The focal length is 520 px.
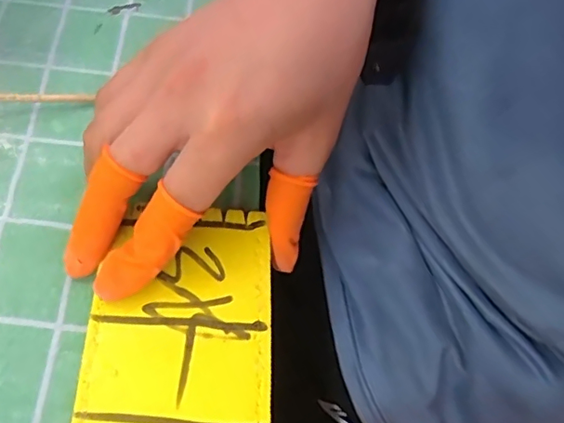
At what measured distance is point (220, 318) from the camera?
23.9cm

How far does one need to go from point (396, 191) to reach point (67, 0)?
249mm

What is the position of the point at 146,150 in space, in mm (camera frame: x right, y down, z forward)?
(-56, -25, 208)

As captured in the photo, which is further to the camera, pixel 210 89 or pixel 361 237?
pixel 361 237

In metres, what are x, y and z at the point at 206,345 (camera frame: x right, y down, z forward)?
(-0.034, 0.058, 0.234)

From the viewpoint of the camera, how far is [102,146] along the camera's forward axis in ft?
0.706

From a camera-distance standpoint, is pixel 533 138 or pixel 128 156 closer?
pixel 128 156

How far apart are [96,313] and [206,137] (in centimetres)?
9.7

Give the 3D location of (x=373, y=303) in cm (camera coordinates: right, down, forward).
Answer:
(5.5, 5.7, 35.4)

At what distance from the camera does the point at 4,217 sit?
24.7 centimetres

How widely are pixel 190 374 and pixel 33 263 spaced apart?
0.298ft

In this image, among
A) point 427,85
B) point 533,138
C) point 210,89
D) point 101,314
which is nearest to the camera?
point 210,89

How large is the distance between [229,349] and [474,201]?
17.0cm

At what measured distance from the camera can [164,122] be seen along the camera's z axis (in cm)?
20.5

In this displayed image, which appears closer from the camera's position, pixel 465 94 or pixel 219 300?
pixel 219 300

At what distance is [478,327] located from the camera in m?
0.351

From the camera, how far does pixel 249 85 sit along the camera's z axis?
199 millimetres

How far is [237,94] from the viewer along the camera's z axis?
199mm

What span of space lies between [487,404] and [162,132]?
0.276m

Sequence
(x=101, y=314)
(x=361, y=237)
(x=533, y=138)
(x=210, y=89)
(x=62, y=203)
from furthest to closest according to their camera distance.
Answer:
1. (x=361, y=237)
2. (x=533, y=138)
3. (x=62, y=203)
4. (x=101, y=314)
5. (x=210, y=89)

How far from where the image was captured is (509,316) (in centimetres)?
33.7

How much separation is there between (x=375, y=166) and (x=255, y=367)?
185mm

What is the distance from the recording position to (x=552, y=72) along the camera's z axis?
0.267 metres
